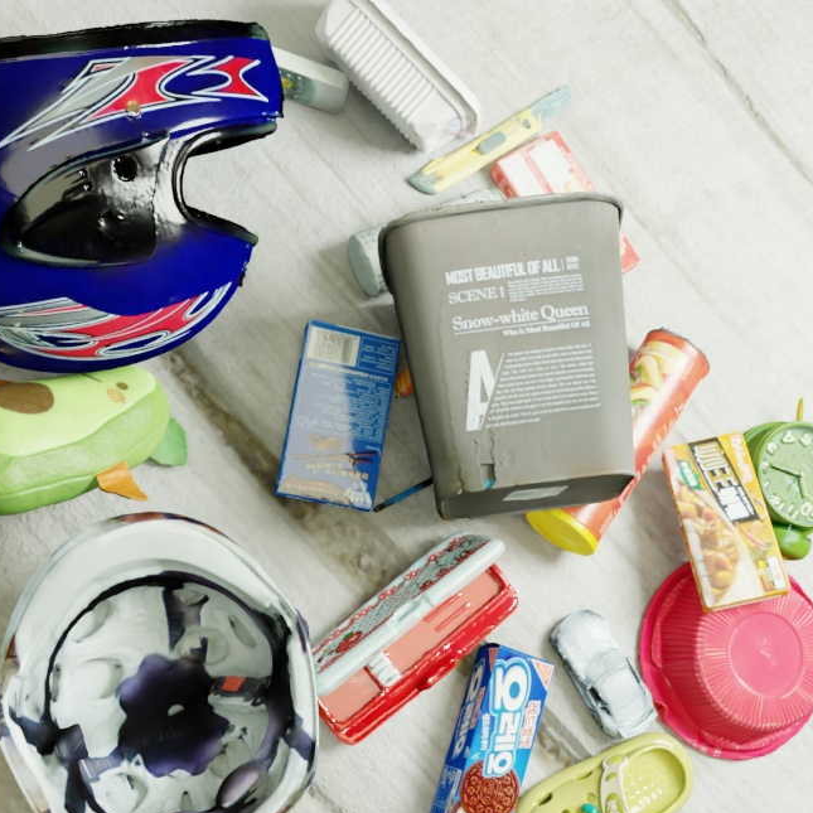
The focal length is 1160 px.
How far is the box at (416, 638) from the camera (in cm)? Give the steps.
Edge pixels: (319, 697), (503, 549)
True span ~ 19.6 cm
Span in the image = sqrt((503 - 319)**2 + (697 - 549)**2) = 236 px
Distance from the camera = focal length * true span / span in the image = 1160 * 19.6 / 236 = 96.3 cm
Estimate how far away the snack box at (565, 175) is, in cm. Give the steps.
Edge pixels: (538, 137), (626, 273)
True span ~ 15.5 cm
Span in the image = sqrt((626 - 538)**2 + (273 - 137)**2) = 162 px
Distance from the camera = focal length * true span / span in the image = 1160 * 15.5 / 162 = 111.0 cm
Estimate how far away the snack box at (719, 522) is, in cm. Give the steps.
Edge pixels: (704, 439), (748, 604)
True span ~ 15.2 cm
Span in the image = sqrt((748 - 704)**2 + (604 - 439)**2) = 171 px
Distance from the camera = focal length * true span / span in the image = 1160 * 15.2 / 171 = 103.1 cm
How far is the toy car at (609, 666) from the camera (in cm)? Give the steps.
Edge pixels: (567, 615), (638, 734)
True span ~ 12.4 cm
Span in the image = sqrt((638 - 567)**2 + (734 - 615)**2) = 139 px
Distance from the camera = focal length * true span / span in the image = 1160 * 12.4 / 139 = 103.5 cm
